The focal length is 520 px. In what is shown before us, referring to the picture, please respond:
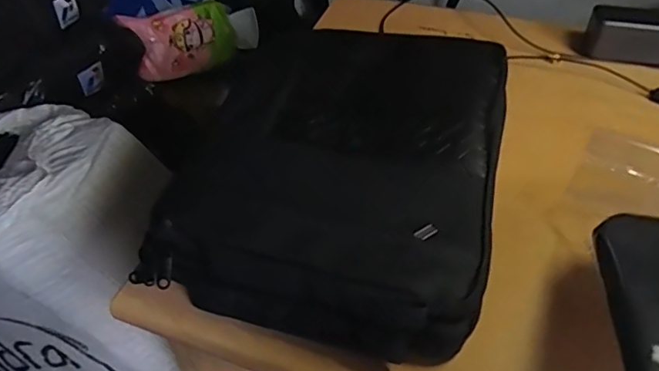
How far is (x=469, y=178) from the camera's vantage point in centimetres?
46.3

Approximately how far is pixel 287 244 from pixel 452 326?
131 millimetres

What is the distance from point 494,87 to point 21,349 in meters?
0.670

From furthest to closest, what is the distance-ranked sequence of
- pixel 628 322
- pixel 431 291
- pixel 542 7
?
pixel 542 7 → pixel 431 291 → pixel 628 322

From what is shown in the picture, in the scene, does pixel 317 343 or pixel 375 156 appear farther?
pixel 375 156

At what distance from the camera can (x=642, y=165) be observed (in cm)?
51.9

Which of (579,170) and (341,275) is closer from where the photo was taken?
(341,275)

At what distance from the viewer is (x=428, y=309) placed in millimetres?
374

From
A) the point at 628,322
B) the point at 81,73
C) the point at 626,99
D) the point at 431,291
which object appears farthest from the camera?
the point at 81,73

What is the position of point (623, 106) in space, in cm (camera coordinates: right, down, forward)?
(31.8, -8.6, 58.4)

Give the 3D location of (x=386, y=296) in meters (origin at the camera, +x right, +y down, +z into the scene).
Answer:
(0.040, 0.079, 0.382)

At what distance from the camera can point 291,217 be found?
41.2 cm

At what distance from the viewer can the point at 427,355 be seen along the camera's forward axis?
38.8 cm

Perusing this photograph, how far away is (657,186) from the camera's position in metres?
0.498

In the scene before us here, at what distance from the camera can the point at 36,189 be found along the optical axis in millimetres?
629

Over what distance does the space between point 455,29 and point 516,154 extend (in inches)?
10.13

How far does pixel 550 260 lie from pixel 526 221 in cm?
4.3

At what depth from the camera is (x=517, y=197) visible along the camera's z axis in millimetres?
495

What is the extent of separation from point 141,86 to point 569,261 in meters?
1.007

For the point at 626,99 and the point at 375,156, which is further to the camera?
the point at 626,99

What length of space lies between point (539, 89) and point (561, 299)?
0.277 meters

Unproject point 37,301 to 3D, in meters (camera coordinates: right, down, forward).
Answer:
(-0.355, 0.141, 0.625)

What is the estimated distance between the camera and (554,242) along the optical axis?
458 millimetres
